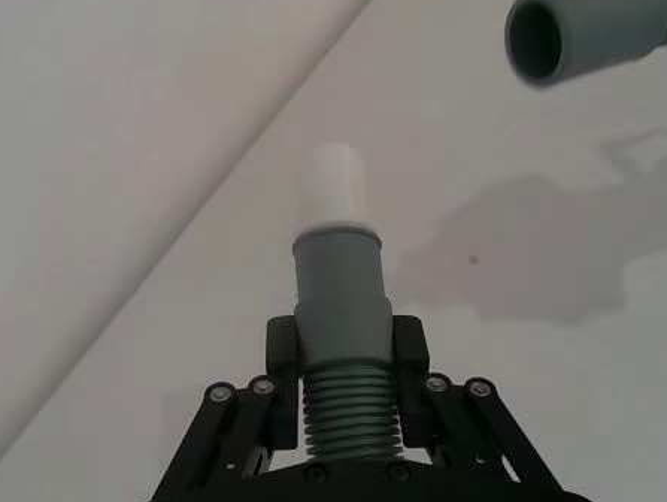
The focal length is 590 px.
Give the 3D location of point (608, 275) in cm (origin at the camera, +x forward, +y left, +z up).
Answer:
(30.0, -14.0, -1.3)

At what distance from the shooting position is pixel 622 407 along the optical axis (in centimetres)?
25.8

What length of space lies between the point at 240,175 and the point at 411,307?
0.438ft

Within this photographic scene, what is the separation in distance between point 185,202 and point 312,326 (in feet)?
0.716

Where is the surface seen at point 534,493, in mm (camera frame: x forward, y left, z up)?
(100, -35, -42)

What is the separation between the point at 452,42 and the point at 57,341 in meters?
0.324

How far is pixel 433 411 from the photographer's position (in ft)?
0.454

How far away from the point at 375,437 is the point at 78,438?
6.84 inches

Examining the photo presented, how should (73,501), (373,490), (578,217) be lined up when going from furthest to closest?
(578,217) → (73,501) → (373,490)

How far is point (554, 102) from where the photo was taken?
377mm

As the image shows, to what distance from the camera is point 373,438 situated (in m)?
0.141

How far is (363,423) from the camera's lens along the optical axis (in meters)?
0.142

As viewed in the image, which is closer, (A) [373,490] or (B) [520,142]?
(A) [373,490]

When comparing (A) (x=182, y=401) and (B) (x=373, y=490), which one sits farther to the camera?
(A) (x=182, y=401)

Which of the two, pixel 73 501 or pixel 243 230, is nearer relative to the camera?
pixel 73 501

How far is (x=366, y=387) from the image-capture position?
0.146 m

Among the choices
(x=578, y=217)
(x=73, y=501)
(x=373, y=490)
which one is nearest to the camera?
(x=373, y=490)

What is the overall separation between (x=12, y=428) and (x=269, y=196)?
0.581 ft

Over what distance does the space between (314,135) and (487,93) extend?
117mm

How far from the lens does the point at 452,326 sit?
286mm

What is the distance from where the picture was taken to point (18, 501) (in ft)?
0.791

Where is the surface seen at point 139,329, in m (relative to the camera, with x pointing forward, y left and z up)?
(0.290, 0.097, -0.039)

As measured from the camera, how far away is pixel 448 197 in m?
0.335
